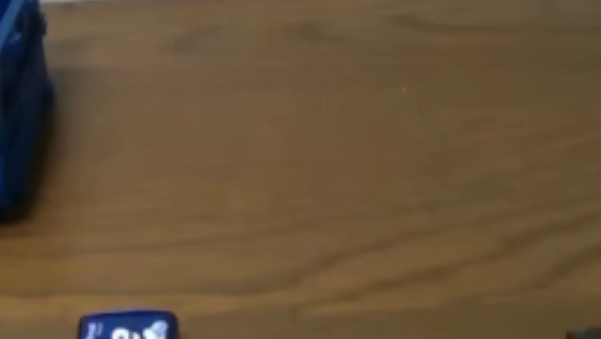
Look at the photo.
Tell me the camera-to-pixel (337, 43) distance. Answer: 531 mm
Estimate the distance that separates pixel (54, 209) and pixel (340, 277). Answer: 147 mm
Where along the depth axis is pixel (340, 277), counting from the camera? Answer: 348 mm
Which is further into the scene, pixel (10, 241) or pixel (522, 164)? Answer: pixel (522, 164)
